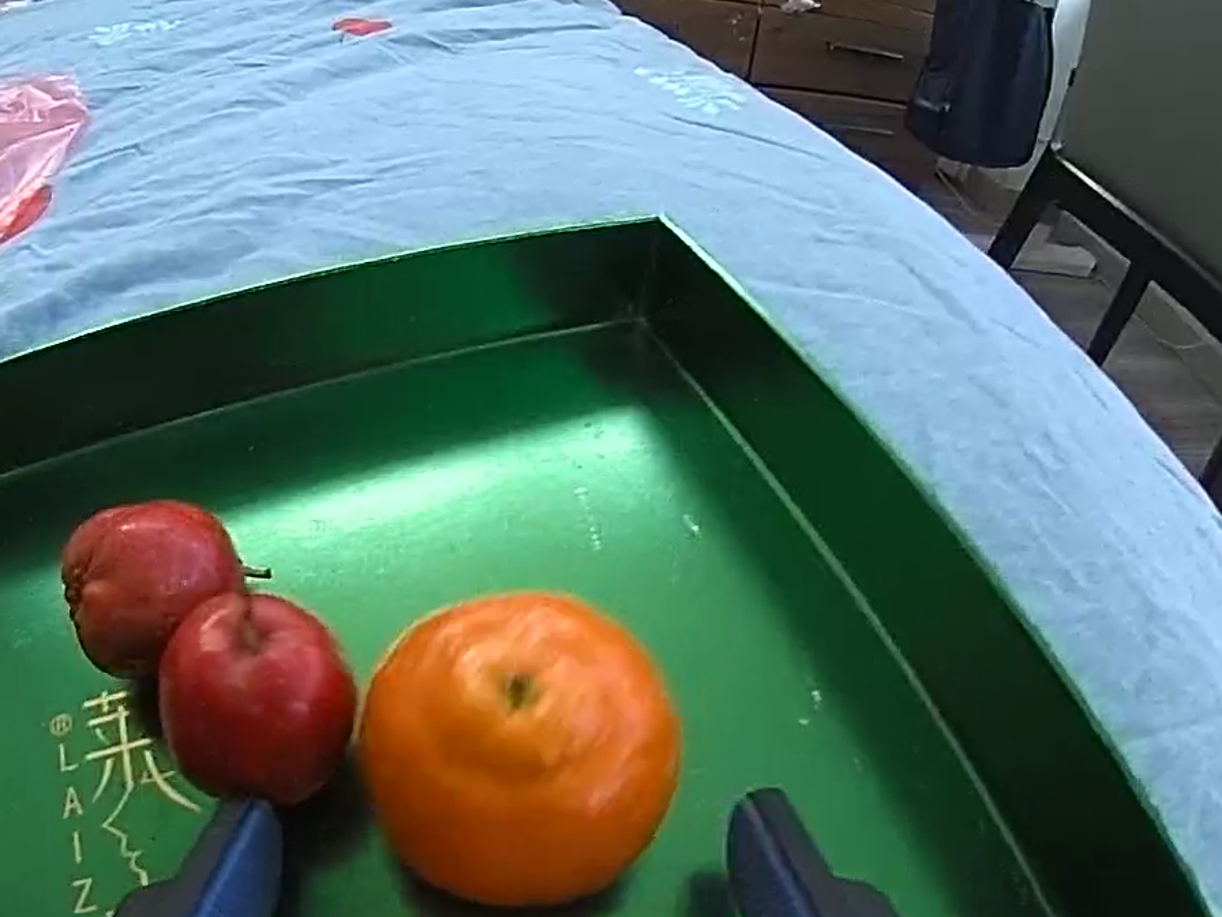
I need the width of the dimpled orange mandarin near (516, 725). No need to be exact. 4cm
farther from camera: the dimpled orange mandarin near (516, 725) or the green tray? the green tray
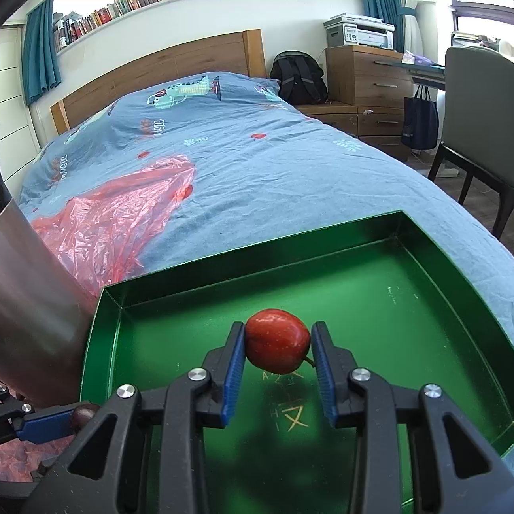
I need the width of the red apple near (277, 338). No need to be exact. 3cm
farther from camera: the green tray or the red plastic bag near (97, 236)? the red plastic bag
